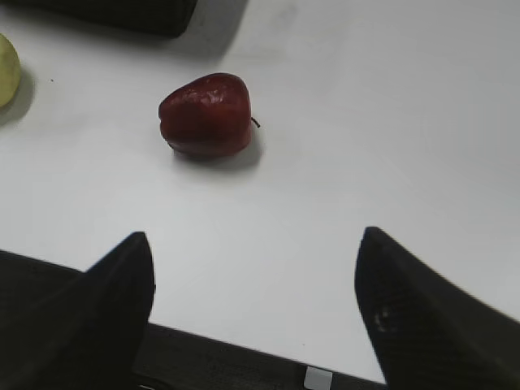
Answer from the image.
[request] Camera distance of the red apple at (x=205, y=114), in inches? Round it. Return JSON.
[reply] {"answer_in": 13}
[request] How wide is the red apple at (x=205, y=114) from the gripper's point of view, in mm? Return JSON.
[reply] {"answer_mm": 79}
